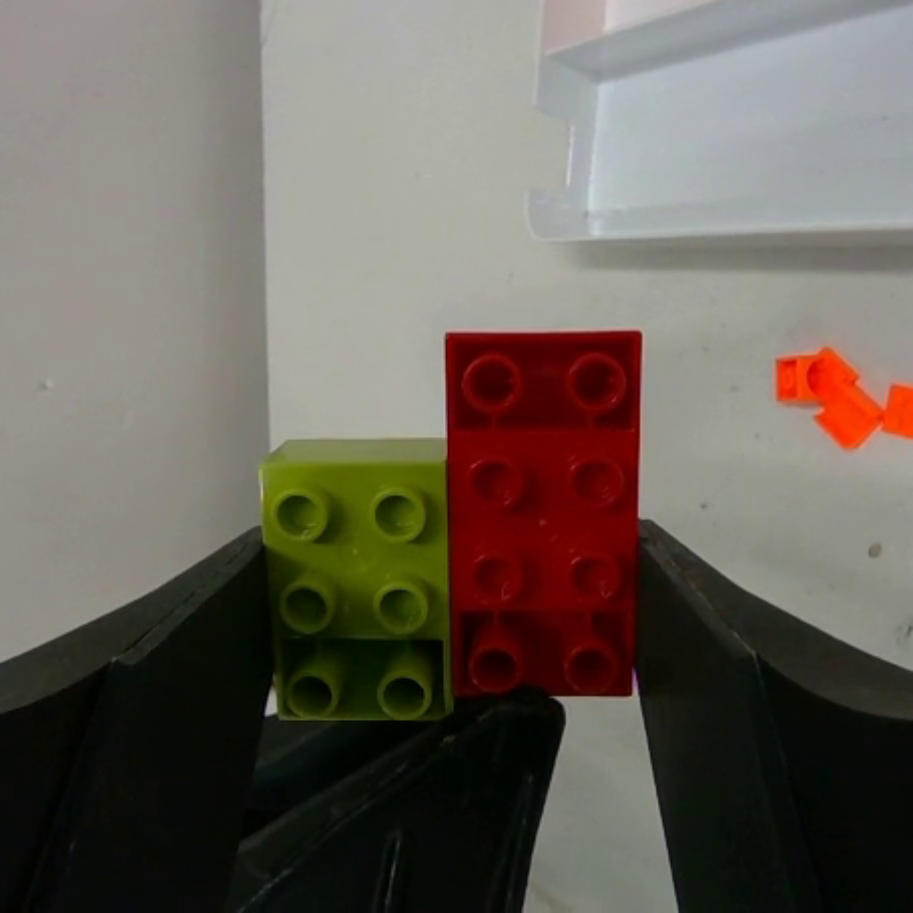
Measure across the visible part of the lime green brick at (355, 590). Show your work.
Actual span ≈ 4.8 cm
Opposite edges: (352, 441), (359, 719)
Span in the image = √((359 − 352)² + (719 − 441)²) = 278 px
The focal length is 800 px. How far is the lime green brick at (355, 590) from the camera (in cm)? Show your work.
Depth = focal length × actual span / span in the image = 800 × 4.8 / 278 = 13.8 cm
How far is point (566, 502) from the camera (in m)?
0.129
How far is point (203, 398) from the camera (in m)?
0.729
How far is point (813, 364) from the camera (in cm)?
27.4
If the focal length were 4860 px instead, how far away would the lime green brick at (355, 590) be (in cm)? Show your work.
Depth = focal length × actual span / span in the image = 4860 × 4.8 / 278 = 83.9 cm
